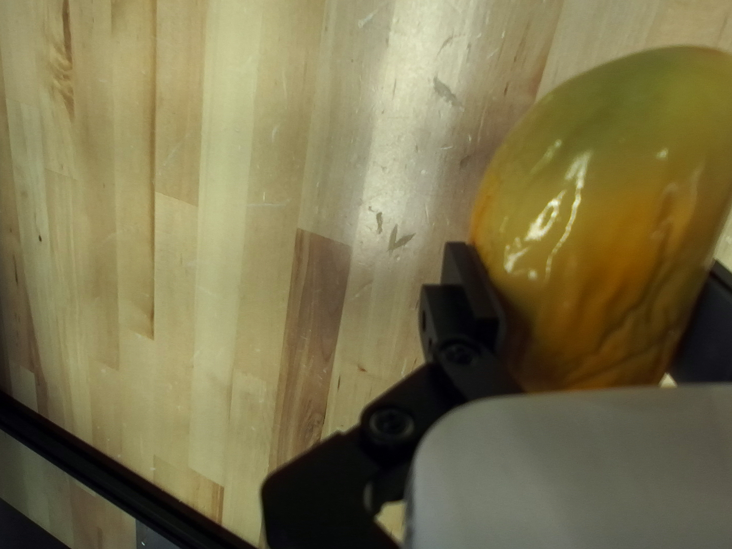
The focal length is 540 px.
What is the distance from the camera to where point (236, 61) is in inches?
11.19

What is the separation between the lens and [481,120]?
23.9cm

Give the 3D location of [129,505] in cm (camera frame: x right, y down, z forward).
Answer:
(-19.1, 18.7, 43.0)

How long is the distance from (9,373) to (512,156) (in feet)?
1.70

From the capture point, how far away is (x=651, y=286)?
0.411ft

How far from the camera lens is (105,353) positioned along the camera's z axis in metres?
0.41

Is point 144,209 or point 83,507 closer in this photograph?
point 144,209

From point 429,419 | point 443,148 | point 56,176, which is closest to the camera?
point 429,419

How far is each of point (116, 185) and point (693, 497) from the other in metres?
0.36

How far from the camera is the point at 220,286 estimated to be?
1.106 ft

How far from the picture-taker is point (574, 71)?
0.717 feet

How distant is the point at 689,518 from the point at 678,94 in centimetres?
8.8

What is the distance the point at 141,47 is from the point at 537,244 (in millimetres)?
277

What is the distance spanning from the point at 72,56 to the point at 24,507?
0.47m

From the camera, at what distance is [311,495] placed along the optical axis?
0.09 meters

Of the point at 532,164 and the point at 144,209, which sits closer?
the point at 532,164

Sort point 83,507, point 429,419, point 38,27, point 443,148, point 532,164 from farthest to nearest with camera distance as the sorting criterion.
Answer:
point 83,507, point 38,27, point 443,148, point 532,164, point 429,419

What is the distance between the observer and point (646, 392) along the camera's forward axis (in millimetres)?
81

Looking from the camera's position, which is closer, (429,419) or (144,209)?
(429,419)

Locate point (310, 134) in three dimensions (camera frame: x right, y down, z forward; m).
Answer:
(-0.028, -0.072, 0.278)

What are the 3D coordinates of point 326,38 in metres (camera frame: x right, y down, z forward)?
(-0.019, -0.113, 0.259)

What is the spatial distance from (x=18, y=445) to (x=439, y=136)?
1.695ft

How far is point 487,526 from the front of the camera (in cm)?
6.4
